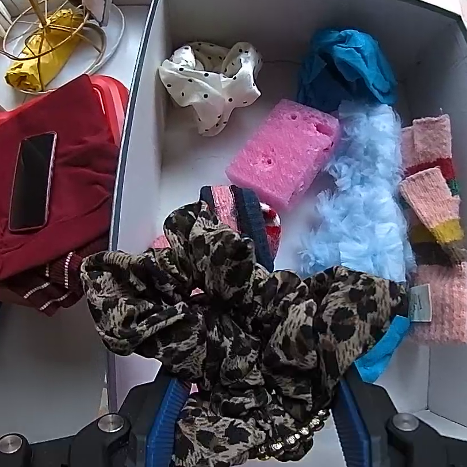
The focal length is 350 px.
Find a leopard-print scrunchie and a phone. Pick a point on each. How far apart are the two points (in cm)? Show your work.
Leopard-print scrunchie: at (267, 345), depth: about 10.3 cm
Phone: at (30, 191), depth: about 45.4 cm
Offset in the image plane: about 37.6 cm
Depth offset = 45.4 - 10.3 = 35.1 cm
Straight-line distance = sqrt(offset in the image plane^2 + depth offset^2) = sqrt(37.6^2 + 35.1^2) = 51.4 cm
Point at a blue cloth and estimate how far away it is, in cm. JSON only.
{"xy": [344, 64], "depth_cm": 18.8}
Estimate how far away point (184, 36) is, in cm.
21.6
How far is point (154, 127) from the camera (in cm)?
19.8
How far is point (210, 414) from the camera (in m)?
0.098
